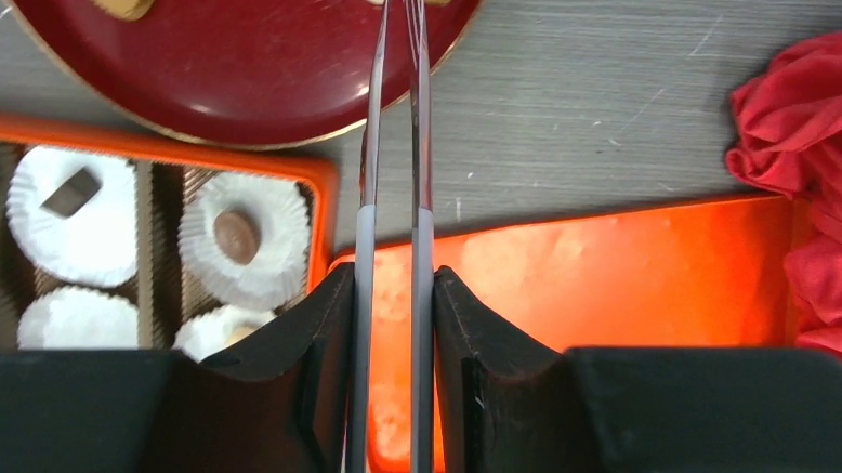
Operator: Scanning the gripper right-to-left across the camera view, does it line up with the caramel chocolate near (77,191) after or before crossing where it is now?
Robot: after
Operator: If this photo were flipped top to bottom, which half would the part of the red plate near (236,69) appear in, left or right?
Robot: left
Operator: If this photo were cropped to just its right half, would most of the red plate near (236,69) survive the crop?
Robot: no
